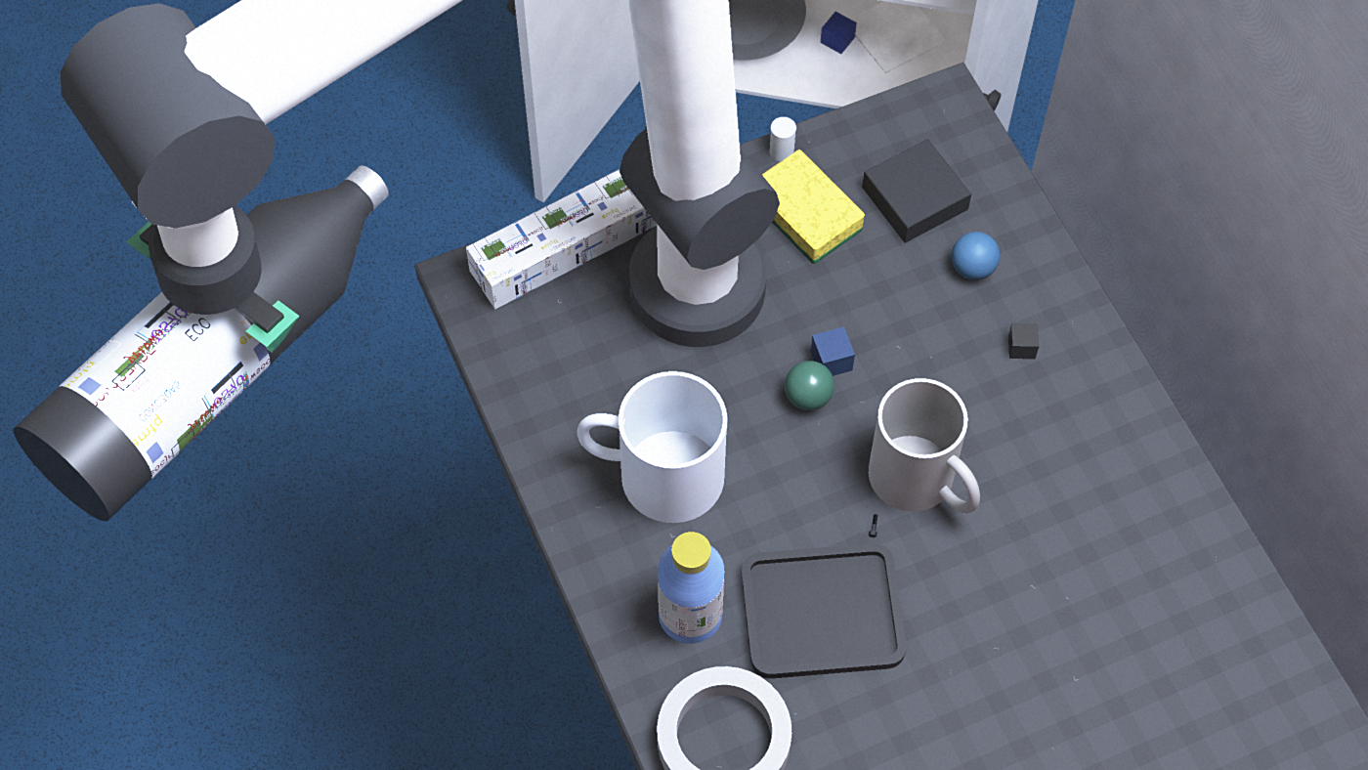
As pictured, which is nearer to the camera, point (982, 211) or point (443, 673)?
point (982, 211)

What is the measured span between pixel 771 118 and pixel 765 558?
4.669 feet

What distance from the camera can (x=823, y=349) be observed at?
1.890 metres

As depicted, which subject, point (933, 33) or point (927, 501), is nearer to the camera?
point (927, 501)

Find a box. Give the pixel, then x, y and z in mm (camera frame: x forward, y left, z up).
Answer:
(557, 239), at (1927, 111, 128)

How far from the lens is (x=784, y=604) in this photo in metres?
1.807

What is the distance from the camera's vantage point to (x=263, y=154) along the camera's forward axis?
4.367ft

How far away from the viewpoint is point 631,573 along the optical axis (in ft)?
5.980

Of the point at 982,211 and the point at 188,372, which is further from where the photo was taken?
the point at 982,211

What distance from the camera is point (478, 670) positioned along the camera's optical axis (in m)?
2.743

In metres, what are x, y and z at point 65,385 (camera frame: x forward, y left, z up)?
(1.471, 0.415, 0.000)

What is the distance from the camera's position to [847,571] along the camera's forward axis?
5.974 ft

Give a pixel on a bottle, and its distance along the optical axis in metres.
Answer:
(192, 356), 1.481 metres

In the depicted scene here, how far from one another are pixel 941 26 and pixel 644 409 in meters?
1.538

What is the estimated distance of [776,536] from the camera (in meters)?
1.839

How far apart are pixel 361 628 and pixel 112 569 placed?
333mm

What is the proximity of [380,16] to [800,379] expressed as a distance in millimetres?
646

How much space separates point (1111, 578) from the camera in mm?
1822

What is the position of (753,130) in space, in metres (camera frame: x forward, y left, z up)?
(3.129, -0.100, 0.363)
